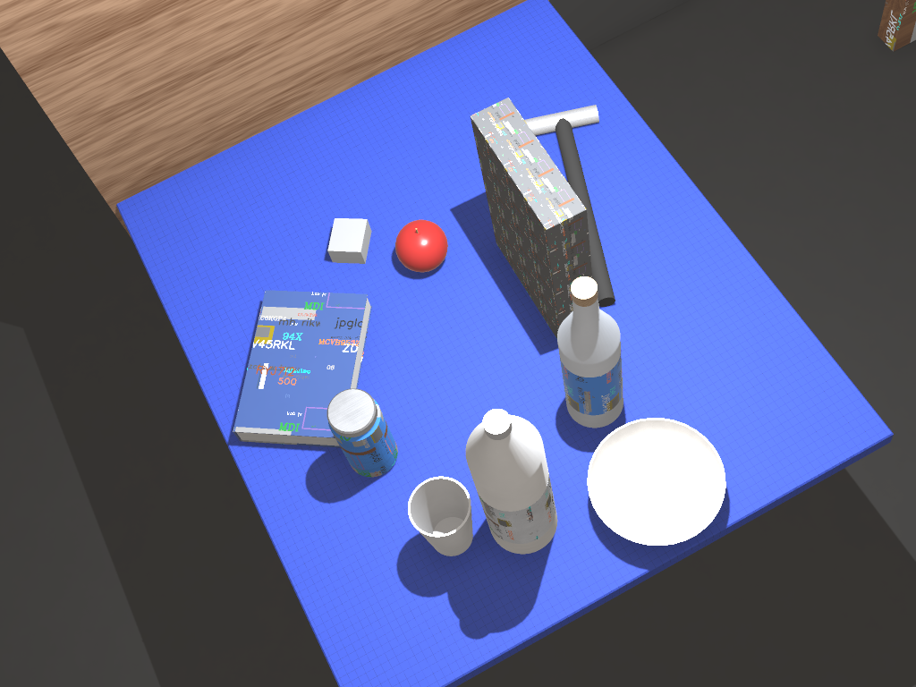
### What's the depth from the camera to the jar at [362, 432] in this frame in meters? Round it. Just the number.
1.5

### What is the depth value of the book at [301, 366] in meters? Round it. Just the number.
1.7

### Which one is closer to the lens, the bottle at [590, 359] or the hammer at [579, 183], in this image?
bottle

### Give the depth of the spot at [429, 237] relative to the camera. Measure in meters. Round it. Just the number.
1.7

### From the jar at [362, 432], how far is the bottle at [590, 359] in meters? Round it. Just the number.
0.3

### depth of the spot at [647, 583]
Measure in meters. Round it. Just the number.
2.2

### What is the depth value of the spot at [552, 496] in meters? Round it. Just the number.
1.5

